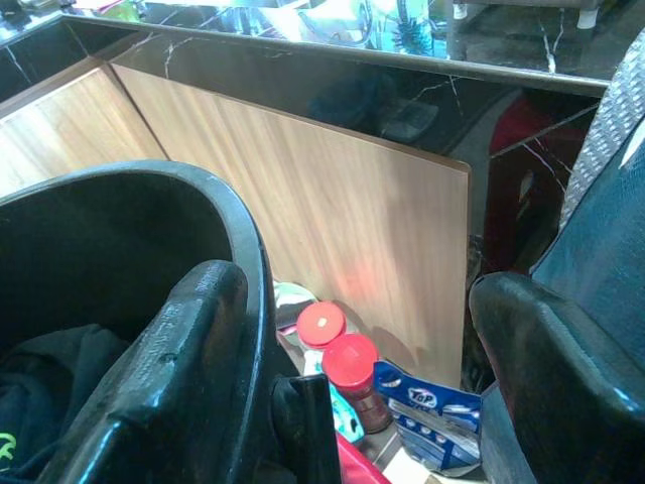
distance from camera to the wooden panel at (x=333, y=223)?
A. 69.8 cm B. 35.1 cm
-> A
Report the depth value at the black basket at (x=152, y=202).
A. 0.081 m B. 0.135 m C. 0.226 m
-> C
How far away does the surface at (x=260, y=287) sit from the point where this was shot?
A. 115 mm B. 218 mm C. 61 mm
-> A
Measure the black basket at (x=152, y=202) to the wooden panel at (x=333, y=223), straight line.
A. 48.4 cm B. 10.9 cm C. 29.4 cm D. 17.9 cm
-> A
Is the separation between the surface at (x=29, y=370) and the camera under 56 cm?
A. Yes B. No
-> A
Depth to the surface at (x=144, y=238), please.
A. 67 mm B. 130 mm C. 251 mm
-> C
